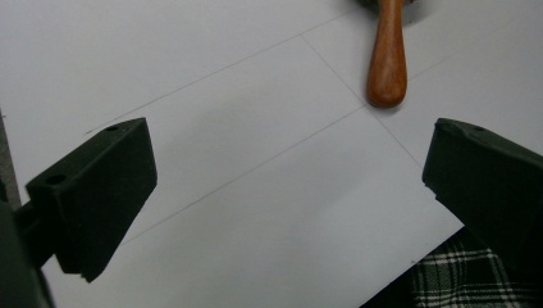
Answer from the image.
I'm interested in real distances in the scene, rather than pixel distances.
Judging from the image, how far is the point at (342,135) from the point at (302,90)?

approximately 0.050 m

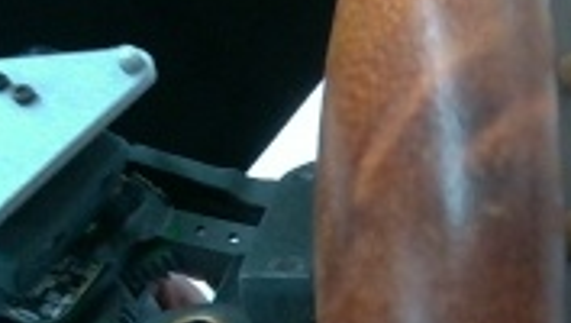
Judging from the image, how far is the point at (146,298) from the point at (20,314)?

approximately 0.033 m

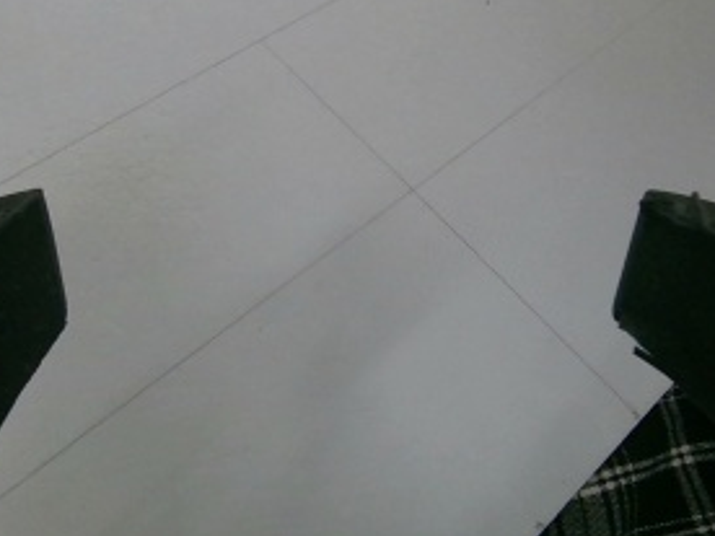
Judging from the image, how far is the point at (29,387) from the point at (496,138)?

approximately 0.189 m

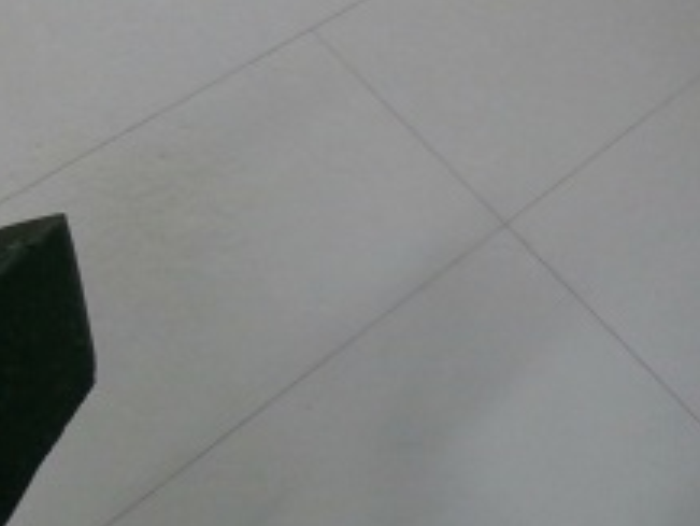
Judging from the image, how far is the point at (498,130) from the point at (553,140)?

approximately 0.017 m

